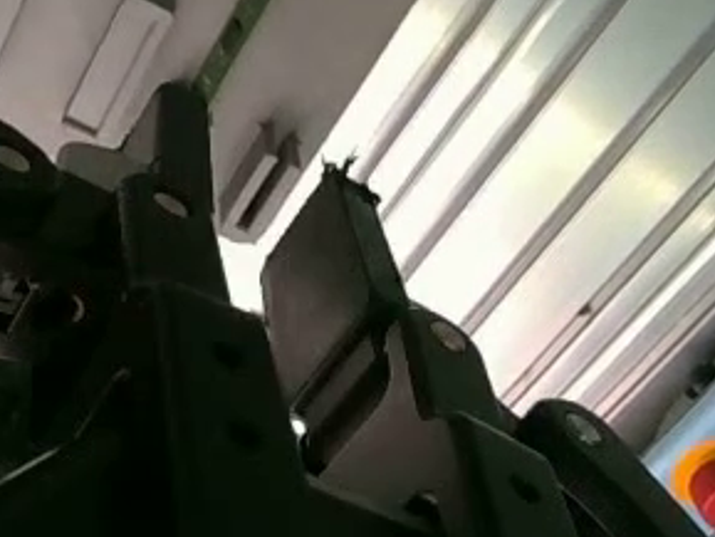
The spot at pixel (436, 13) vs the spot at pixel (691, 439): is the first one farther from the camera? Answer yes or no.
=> no
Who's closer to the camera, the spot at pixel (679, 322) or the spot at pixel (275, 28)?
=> the spot at pixel (275, 28)
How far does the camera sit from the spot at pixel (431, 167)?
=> approx. 387 millimeters
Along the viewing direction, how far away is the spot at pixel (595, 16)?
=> approx. 363 millimeters
